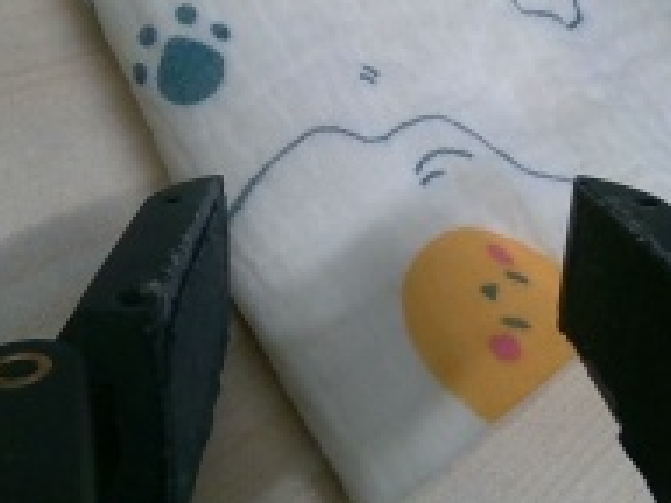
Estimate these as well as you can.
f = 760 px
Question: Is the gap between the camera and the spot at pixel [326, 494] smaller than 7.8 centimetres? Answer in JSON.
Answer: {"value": false}

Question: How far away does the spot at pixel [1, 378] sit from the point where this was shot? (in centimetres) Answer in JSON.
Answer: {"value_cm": 6.3}

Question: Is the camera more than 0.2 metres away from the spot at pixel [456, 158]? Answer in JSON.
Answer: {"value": false}

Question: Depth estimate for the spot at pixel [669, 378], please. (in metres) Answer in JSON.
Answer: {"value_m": 0.076}

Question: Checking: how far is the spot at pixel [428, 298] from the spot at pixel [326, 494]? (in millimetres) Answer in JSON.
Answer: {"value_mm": 33}

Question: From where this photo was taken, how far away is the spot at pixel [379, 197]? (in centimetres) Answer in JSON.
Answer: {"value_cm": 12.1}

